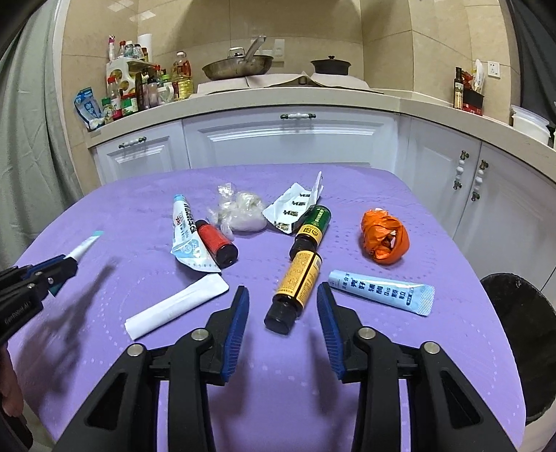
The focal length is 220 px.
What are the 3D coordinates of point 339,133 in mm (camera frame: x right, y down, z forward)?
(219, -336, 741)

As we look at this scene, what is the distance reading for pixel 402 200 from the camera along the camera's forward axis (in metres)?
0.30

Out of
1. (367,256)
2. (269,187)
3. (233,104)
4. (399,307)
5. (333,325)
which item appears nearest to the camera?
(333,325)

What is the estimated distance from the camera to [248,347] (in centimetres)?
13.6

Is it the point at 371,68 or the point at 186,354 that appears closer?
the point at 186,354

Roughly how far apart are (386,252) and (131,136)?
850 mm

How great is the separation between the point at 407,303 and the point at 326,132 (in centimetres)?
71.5

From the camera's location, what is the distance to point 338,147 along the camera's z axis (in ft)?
2.52

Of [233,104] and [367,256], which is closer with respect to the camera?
[367,256]

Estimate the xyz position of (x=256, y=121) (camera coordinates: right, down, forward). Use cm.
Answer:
(-7.2, -35.1, 69.3)

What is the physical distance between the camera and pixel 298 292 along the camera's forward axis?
0.495ft

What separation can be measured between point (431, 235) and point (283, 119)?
2.050 feet

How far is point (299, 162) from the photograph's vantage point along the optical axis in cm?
78.3

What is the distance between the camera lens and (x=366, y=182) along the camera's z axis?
357 millimetres

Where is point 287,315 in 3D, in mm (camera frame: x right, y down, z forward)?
(6, 59, 141)

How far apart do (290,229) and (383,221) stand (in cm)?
10.1

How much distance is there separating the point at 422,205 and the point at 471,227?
365 millimetres

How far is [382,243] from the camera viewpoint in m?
0.19

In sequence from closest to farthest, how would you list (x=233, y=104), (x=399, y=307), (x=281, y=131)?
(x=399, y=307), (x=233, y=104), (x=281, y=131)

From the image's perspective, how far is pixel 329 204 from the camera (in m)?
0.29

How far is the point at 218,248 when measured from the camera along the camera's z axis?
19.5 centimetres

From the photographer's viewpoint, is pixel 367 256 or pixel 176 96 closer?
pixel 367 256

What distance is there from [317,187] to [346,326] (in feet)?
0.63
